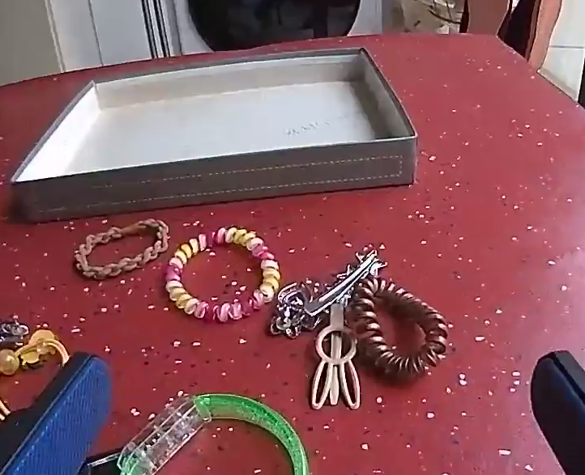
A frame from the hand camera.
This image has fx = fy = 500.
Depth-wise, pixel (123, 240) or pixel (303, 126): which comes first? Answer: pixel (123, 240)
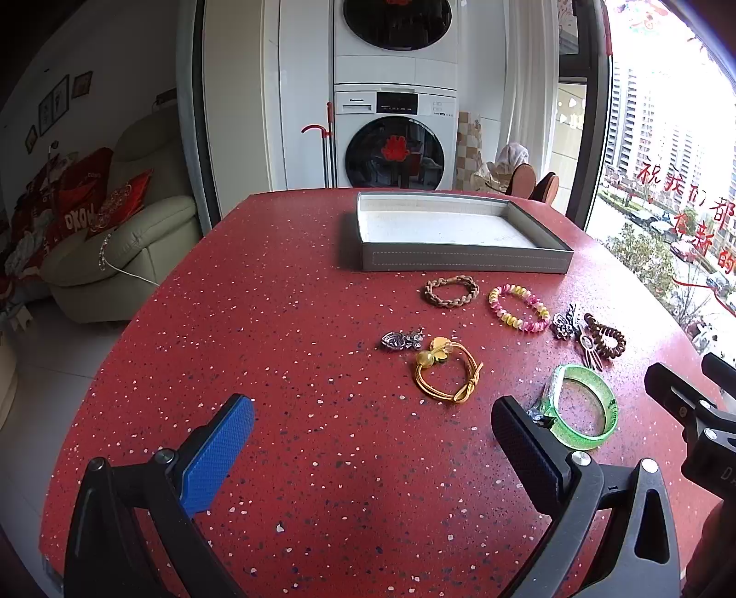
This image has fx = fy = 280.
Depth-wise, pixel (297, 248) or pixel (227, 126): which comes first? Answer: pixel (297, 248)
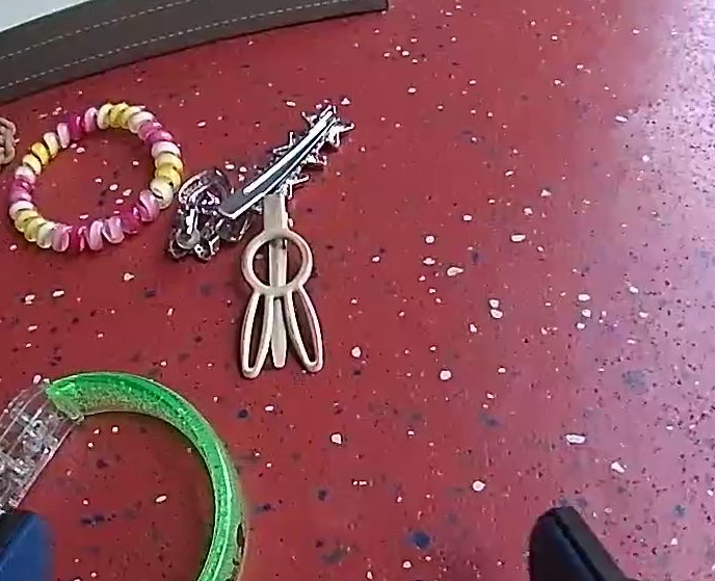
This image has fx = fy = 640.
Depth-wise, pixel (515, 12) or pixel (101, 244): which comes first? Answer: pixel (101, 244)
